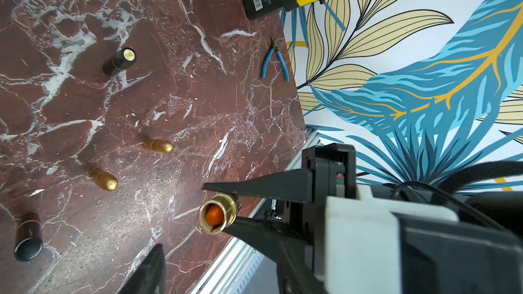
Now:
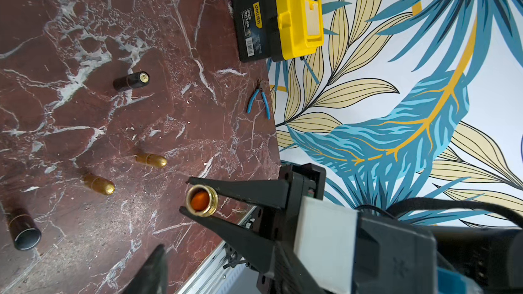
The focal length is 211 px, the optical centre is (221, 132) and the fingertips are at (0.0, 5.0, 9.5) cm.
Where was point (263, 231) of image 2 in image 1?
[294, 224]
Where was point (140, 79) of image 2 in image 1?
[124, 57]
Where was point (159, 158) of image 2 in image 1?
[166, 145]
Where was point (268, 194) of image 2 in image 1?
[290, 189]
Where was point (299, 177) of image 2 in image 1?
[323, 163]
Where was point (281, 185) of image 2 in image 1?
[303, 176]
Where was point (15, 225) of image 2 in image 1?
[21, 233]
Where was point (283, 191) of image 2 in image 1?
[307, 182]
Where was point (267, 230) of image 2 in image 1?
[298, 223]
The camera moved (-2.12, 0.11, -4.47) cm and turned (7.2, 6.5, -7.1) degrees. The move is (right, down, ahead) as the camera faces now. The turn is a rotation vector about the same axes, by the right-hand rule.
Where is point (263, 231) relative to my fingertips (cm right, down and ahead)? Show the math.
Match in image 1: (294, 224)
Lens distortion: small
Corrected for the turn = (294, 224) rotated by (-7.2, -6.5, 7.1) degrees = (258, 262)
Shift in y = 262 - 231 = 31 px
Pixels from centre = 262 - 132 = 130 px
Depth = (focal length · move down - pixels from centre · move ahead) / shift = (211 · 0.11 - 130 · (-4.47)) / 31 = (23.21 - (-581.1)) / 31 = 604.31 / 31 = 19.5 cm
Right of the camera ≈ 3.9 cm
Down from the camera ≈ 8.6 cm
From the fingertips = (right, down, depth) - fingertips = (3.9, 8.6, 19.5) - (0.0, 5.0, 9.5) = (3.9, 3.6, 10.0) cm
Would closing now pinch that exact spot? no
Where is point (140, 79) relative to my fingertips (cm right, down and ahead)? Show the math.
Match in image 1: (124, 57)
Lens distortion: small
Corrected for the turn = (124, 57) rotated by (-7.2, -6.5, 7.1) degrees = (107, 69)
Shift in x = 107 - 140 = -33 px
Pixels from centre = 107 - 221 = -114 px
Depth = (focal length · move right - pixels from centre · move ahead) / shift = (211 · (-2.12) - (-114) · (-4.47)) / (-33) = (-447.32 - 509.58) / (-33) = -956.9 / (-33) = 29.0 cm
Right of the camera ≈ -11.2 cm
Down from the camera ≈ -6.8 cm
From the fingertips = (right, down, depth) - fingertips = (-11.2, -6.8, 29.0) - (0.0, 5.0, 9.5) = (-11.2, -11.8, 19.5) cm
Would closing now pinch that exact spot? no
